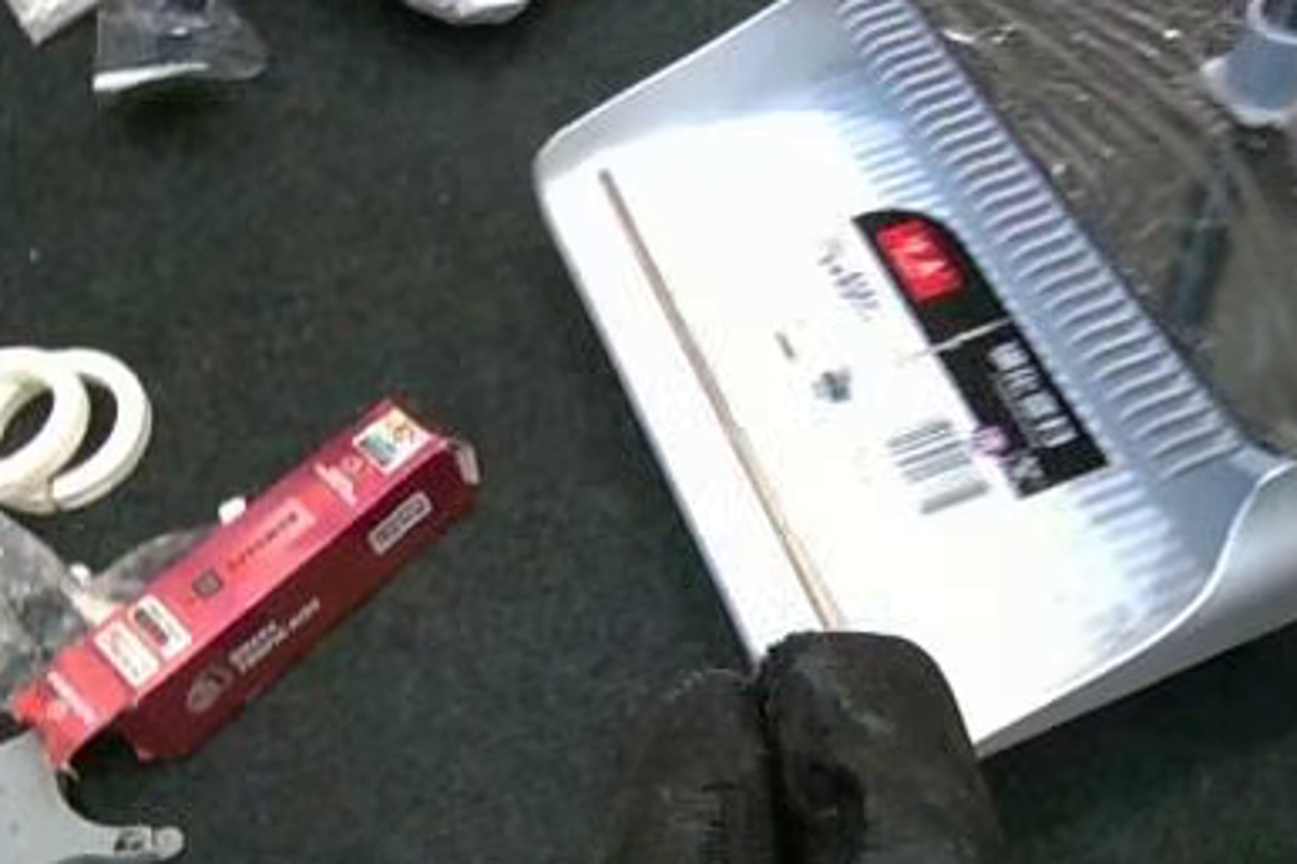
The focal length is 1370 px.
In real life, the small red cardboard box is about 5 inches long.
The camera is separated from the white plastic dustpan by 15 inches.
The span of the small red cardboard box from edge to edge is 2 inches.
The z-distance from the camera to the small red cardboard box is 15 inches.
